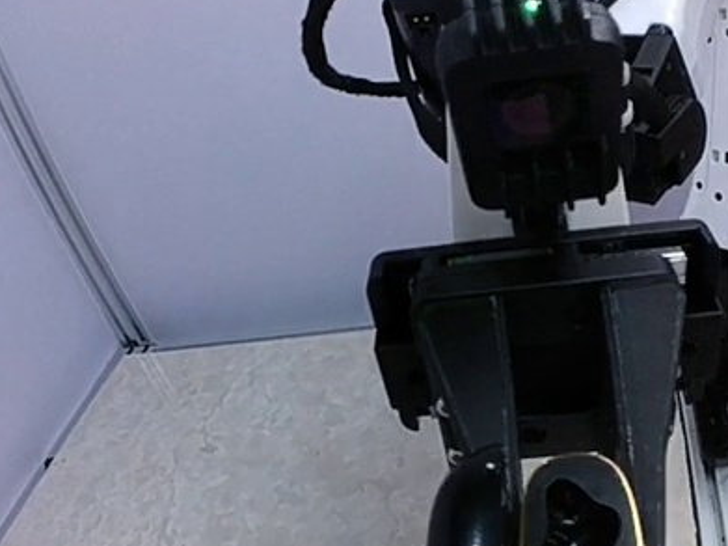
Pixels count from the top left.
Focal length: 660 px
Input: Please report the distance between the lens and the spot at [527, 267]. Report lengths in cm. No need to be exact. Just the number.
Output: 17
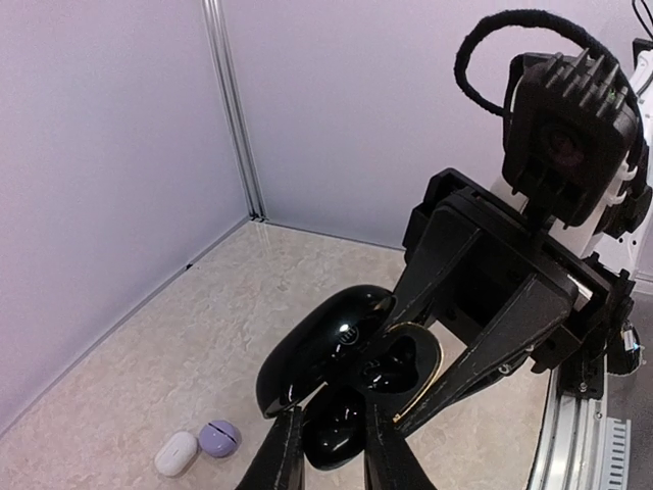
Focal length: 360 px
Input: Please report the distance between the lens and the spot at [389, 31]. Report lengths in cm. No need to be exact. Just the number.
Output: 54
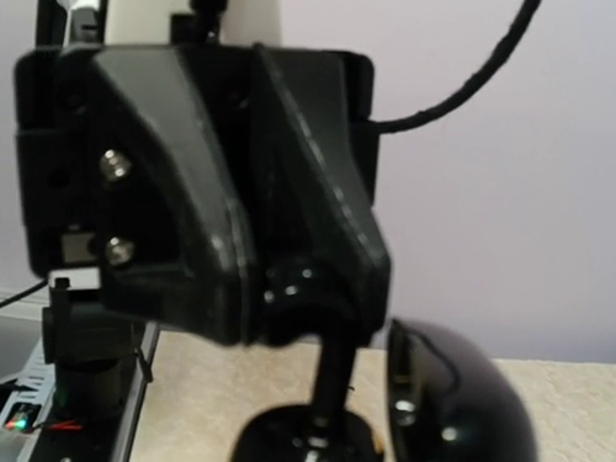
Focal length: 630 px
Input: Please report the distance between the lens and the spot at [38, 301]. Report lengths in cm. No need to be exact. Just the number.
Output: 76
